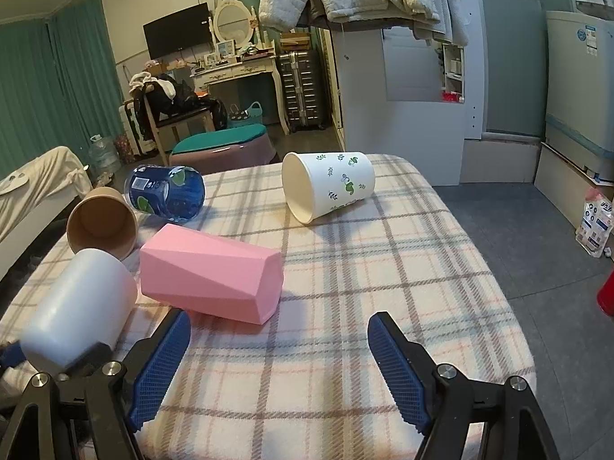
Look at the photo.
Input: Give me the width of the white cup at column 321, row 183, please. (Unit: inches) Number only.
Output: 2.3
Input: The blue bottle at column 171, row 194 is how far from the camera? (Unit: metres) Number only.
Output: 0.302
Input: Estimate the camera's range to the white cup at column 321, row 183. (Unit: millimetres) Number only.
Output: 244
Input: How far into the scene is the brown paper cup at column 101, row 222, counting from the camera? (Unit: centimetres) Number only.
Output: 32.6
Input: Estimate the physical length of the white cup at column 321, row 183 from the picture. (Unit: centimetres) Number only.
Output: 9.7
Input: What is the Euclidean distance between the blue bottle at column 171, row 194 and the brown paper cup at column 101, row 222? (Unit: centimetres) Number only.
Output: 12.7
